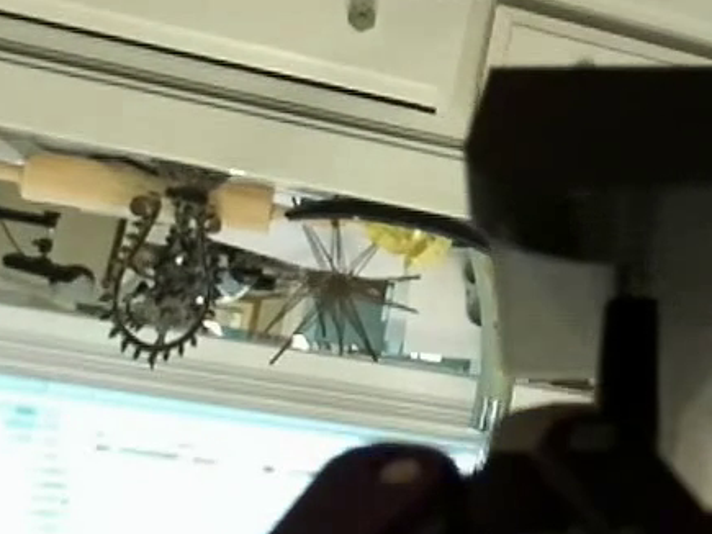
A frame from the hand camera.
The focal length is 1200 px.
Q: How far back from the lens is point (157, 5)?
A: about 1.23 m
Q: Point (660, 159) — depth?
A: about 0.14 m
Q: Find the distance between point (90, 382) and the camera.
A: about 1.68 m
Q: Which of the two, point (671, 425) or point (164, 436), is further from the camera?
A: point (164, 436)
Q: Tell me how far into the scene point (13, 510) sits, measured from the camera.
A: about 1.72 m
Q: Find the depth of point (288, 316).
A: about 1.66 m
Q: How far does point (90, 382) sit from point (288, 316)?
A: about 0.26 m
